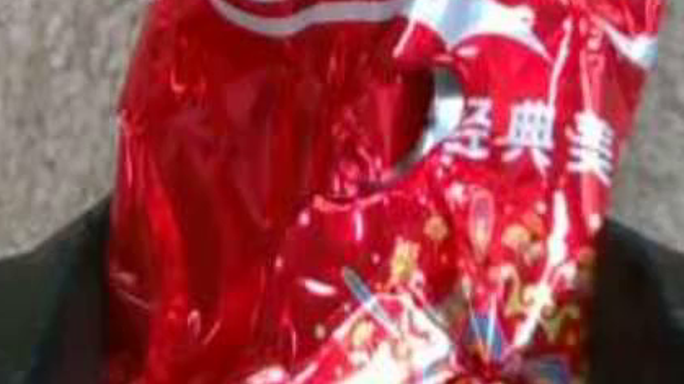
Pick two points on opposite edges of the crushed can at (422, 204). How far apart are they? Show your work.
Physical size ≈ 6.7 cm
Edges: (116, 156), (598, 232)
Size in pixels = √((598 - 116)² + (232 - 156)²) = 488 px
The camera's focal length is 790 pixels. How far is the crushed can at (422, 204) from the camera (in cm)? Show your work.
Distance = focal length × physical size / size in pixels = 790 × 6.7 / 488 = 10.8 cm
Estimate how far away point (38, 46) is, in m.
0.130
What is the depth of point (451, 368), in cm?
10.2
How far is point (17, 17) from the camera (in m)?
0.131
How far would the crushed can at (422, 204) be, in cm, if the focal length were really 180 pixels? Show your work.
Distance = focal length × physical size / size in pixels = 180 × 6.7 / 488 = 2.5 cm
